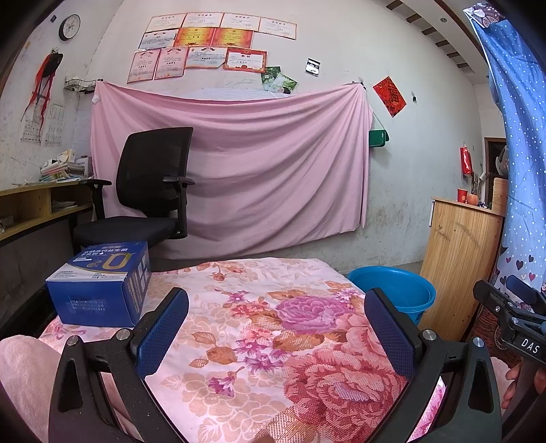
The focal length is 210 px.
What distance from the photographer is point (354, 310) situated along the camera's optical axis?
31.5 cm

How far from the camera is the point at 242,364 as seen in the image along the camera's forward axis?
0.611 ft

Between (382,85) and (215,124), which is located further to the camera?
(382,85)

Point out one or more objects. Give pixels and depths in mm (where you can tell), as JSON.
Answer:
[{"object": "blue cardboard box", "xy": [102, 283], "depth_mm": 189}, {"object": "wooden shelf", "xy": [34, 208]}, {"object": "blue bucket", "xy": [396, 290], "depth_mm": 576}, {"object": "black office chair", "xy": [150, 194], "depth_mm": 945}, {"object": "floral-covered table", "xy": [266, 327], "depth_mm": 255}]

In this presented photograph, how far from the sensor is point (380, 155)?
1.452m

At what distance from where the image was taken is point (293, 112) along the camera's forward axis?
45.69 inches

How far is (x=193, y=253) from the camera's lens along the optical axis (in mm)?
1173

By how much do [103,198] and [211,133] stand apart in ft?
2.399

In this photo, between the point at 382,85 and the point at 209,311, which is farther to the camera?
the point at 382,85

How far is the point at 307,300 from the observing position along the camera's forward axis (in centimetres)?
33.7

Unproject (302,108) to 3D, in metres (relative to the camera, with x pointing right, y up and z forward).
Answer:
(0.182, 0.773, 1.168)

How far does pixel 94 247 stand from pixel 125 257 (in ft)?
0.396

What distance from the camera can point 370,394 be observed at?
0.135 metres

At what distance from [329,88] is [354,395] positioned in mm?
1631

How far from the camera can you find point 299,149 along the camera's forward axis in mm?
1224

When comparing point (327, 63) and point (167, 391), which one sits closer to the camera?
point (167, 391)

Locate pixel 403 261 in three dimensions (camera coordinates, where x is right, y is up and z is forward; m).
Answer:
(1.296, -0.318, 1.787)

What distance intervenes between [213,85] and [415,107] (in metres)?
1.848
